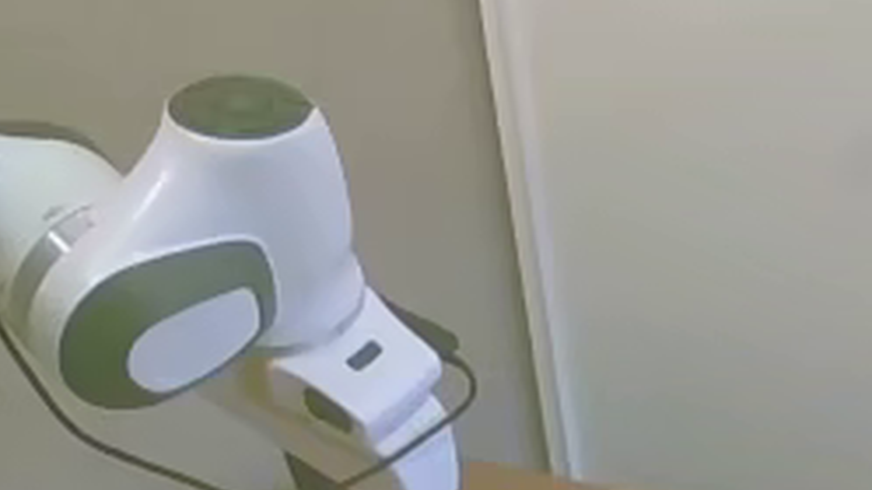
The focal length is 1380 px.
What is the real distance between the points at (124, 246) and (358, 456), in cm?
20.2
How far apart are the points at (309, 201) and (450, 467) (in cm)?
18.8
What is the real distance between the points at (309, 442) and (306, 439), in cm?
0.3
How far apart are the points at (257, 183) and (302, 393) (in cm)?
13.3
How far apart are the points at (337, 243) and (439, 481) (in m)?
0.156
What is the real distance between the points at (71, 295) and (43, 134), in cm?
12.6
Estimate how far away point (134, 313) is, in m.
0.633
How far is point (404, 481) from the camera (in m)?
0.760
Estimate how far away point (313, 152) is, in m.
0.679
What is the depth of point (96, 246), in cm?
64.0
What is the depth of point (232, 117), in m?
0.660
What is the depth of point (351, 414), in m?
0.730
